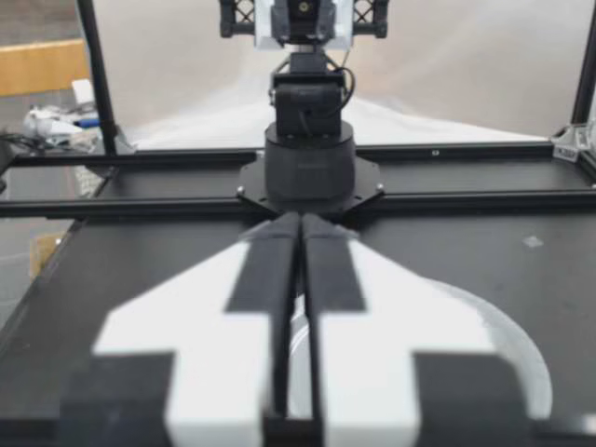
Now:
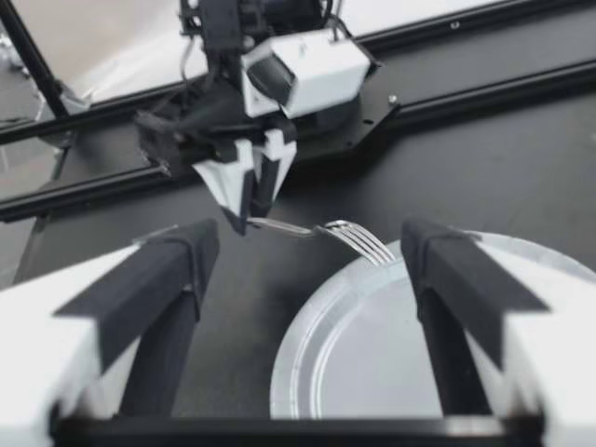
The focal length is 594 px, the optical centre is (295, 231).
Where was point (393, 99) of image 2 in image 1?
[380, 186]
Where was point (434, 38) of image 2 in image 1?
[418, 159]
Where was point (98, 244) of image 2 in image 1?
[125, 244]
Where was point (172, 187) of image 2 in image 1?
[193, 218]
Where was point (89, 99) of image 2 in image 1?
[136, 146]
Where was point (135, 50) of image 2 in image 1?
[180, 120]
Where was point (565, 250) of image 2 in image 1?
[489, 303]
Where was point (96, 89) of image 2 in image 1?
[142, 141]
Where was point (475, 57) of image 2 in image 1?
[446, 176]
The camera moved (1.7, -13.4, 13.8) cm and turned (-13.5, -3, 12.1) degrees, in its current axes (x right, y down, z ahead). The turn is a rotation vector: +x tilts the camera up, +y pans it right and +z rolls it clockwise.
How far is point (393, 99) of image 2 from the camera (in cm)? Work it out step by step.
In image 1: (380, 186)
Lens distortion: small
With the camera's turn undone = (380, 186) rotated by (13.5, 3, -12.1) degrees = (390, 18)
Disparity in y = 18 - 99 = -81 px
Pixels from centre = 18 - 231 = -213 px
Depth = (focal length * move down - pixels from centre * move ahead) / disparity = (594 * (-13.4) - (-213) * 13.8) / (-81) = (-7959.6 - (-2939.4)) / (-81) = -5020.2 / (-81) = 62.0 cm
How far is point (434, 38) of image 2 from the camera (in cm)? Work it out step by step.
In image 1: (418, 159)
Lens distortion: small
With the camera's turn undone = (418, 159) rotated by (13.5, 3, -12.1) degrees = (425, -21)
Disparity in y = -21 - 38 = -59 px
Pixels from centre = -21 - 231 = -252 px
Depth = (focal length * move down - pixels from centre * move ahead) / disparity = (594 * (-13.4) - (-252) * 13.8) / (-59) = (-7959.6 - (-3477.6)) / (-59) = -4482 / (-59) = 76.0 cm
